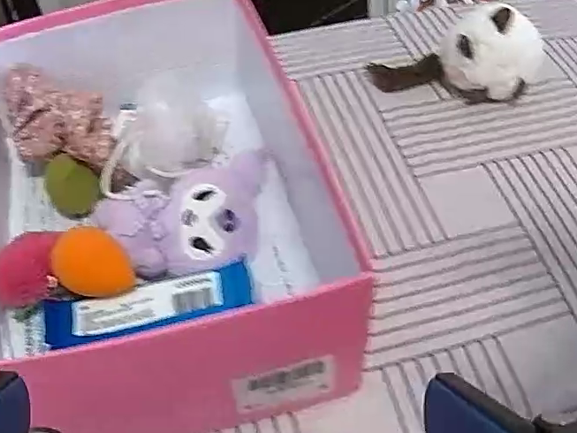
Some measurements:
Suppose someone pokes the purple plush at pixel (180,211) so it slides right in the picture; does it go toward the centre or away from the centre of the frame?
Answer:
toward the centre
With pixel rows counted downward from the top edge, which has the larger row number, the red pompom at pixel (20,267) or the green ball at pixel (70,183)?
Answer:
the red pompom
Suppose the purple plush at pixel (180,211) was accidentally set down in the red pompom at pixel (20,267)'s spot. To return it, should it go left or right in this view?
Answer:
right
